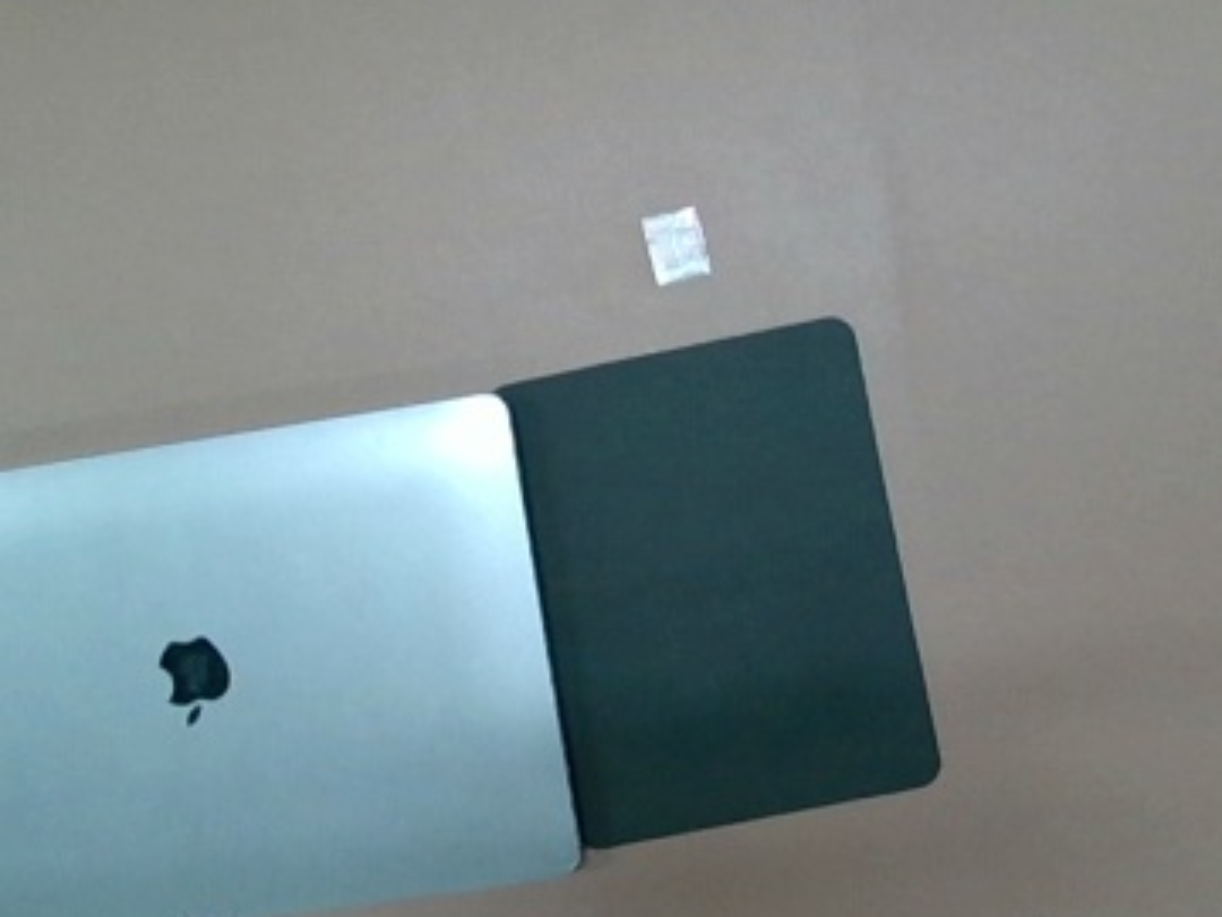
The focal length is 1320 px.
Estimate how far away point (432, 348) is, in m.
0.572
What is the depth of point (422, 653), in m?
0.562
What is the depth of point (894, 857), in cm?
57.1
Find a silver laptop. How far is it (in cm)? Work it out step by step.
Pixel: (212, 680)
Opposite edges: (169, 445), (244, 915)
Size in pixels = sqrt((244 - 169)**2 + (915 - 445)**2) = 476 px
Physical size ~ 20.6 cm
Distance = focal length * physical size / size in pixels = 1320 * 20.6 / 476 = 57.1 cm
